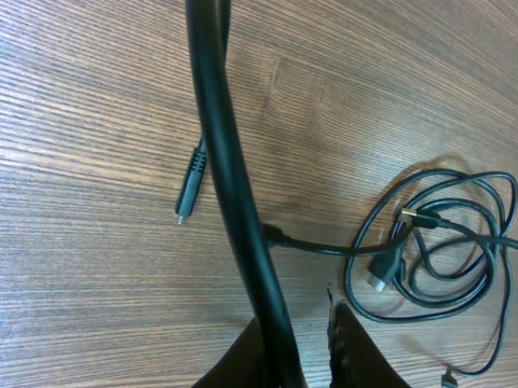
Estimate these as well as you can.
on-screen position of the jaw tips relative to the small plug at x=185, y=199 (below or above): below
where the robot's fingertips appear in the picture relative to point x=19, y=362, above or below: above
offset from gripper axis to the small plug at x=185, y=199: 0.075m to the left, 0.023m down
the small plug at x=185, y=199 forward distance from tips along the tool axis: 0.116m
